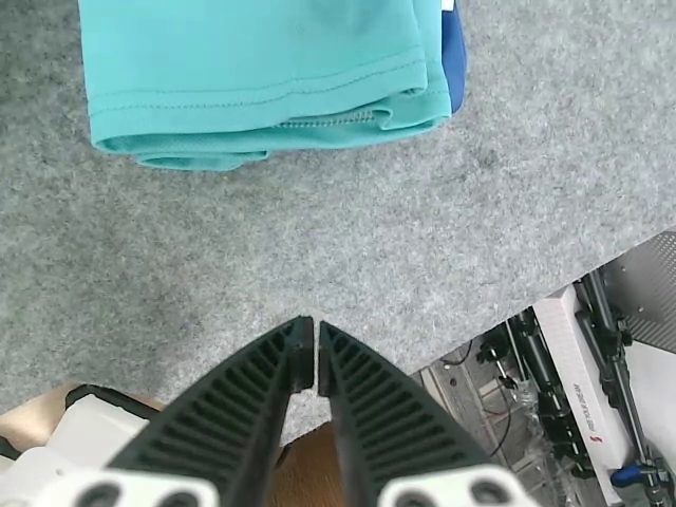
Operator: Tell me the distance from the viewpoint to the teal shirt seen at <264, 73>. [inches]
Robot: 7.7 inches
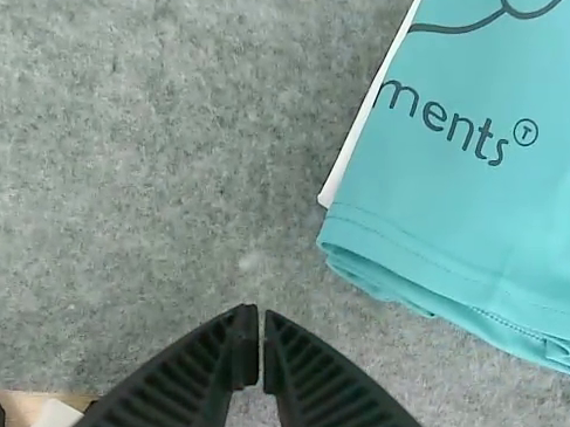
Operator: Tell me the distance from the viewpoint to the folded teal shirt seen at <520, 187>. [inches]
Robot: 9.0 inches
